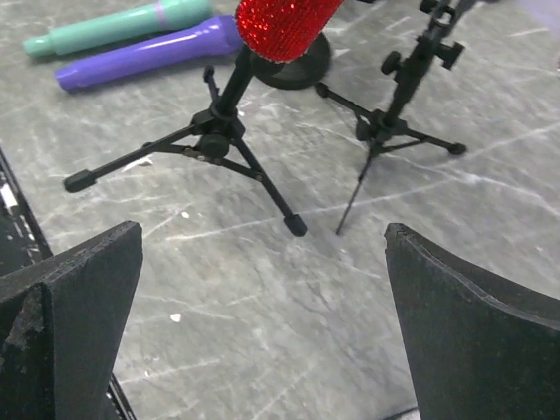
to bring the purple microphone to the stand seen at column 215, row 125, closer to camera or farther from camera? closer
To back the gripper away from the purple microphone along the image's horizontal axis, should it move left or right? right
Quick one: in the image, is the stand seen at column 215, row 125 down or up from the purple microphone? down
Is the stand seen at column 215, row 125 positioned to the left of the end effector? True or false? true
